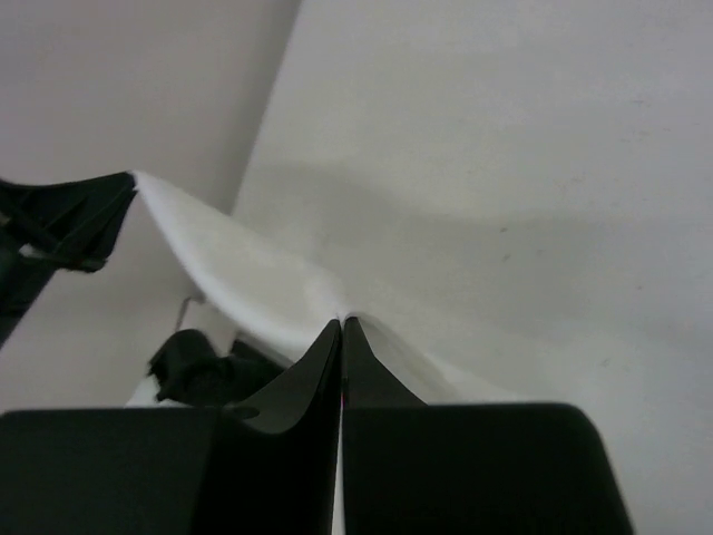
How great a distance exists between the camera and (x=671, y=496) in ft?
0.912

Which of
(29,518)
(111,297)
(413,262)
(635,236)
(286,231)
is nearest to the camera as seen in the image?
(29,518)

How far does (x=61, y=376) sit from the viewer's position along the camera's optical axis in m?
0.704

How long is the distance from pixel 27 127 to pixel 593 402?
30.23 inches

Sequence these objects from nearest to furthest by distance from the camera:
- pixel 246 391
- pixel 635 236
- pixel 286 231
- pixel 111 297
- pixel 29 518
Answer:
pixel 29 518 < pixel 635 236 < pixel 246 391 < pixel 286 231 < pixel 111 297

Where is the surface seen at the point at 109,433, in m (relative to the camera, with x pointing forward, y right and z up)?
(0.033, -0.019, -0.012)

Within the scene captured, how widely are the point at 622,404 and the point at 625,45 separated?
0.291 metres

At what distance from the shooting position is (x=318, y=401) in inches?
3.27

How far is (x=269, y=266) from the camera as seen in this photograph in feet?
0.806

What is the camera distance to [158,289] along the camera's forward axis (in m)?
0.790

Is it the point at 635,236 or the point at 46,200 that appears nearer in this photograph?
the point at 635,236

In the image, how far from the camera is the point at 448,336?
417mm

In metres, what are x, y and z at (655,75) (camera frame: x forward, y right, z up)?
(0.341, 0.234, 0.155)

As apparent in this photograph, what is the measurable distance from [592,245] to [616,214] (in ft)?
0.096

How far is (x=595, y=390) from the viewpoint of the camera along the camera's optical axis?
0.321 meters

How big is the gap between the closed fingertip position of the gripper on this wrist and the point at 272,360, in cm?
45.7

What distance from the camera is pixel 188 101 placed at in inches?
30.06

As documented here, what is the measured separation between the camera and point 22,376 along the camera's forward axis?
66.6 centimetres

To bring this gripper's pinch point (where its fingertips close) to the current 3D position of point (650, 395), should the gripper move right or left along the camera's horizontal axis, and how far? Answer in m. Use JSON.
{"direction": "right", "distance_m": 0.205}

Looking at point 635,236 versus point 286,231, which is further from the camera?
point 286,231

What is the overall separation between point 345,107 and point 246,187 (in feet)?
0.796

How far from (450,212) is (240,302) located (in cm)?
27.7

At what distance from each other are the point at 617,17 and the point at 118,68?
68.0 centimetres

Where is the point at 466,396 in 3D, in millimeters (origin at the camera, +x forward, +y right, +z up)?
(390, 96, -111)

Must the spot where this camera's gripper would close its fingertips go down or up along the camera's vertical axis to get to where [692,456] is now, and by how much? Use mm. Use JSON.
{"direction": "down", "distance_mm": 98}

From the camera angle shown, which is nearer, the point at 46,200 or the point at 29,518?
the point at 29,518

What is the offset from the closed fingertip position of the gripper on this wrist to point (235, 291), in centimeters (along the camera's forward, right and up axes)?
(8.7, -6.1, 0.8)
